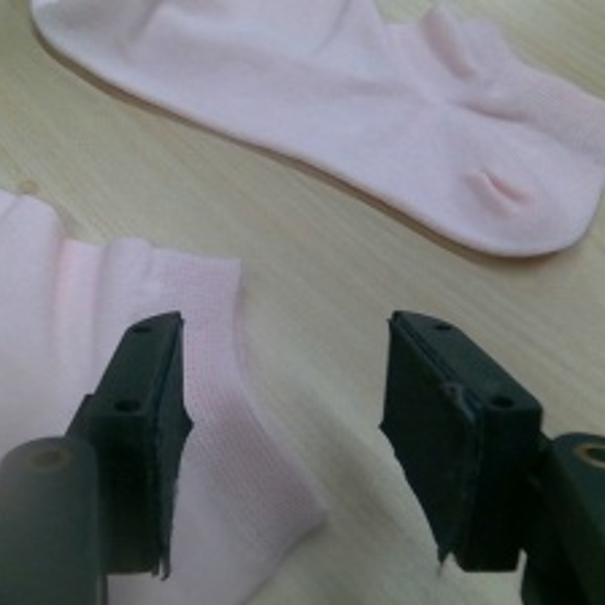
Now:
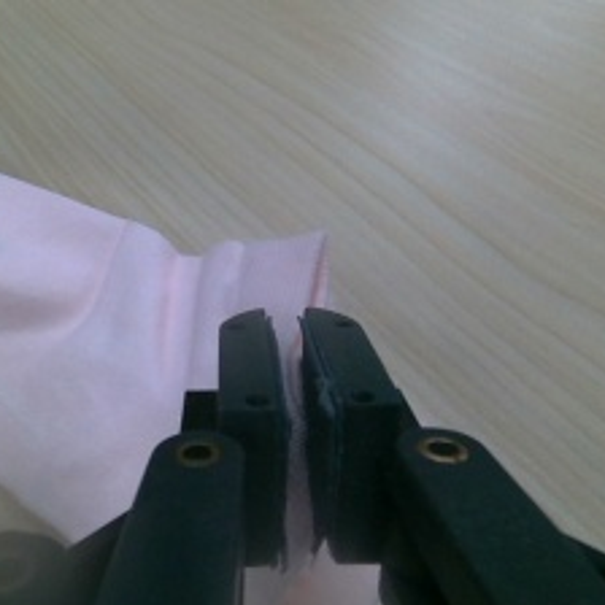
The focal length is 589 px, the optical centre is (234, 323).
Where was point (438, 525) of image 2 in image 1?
on the gripper
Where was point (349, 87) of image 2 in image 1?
out of view
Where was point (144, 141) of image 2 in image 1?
out of view
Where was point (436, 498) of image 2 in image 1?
on the gripper
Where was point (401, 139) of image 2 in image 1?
out of view
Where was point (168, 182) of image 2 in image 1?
out of view
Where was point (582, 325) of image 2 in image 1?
out of view
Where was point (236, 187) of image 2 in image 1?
out of view
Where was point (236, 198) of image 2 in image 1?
out of view
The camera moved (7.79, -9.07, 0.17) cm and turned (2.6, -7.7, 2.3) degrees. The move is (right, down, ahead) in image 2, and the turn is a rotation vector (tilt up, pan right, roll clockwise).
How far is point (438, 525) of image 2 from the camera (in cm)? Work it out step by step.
Match in image 1: it moves with the camera, so can't triangulate
Depth by eye: about 5.7 cm
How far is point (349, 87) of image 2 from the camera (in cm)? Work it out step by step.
Match in image 1: out of view, so can't triangulate
Depth by eye: about 25.1 cm
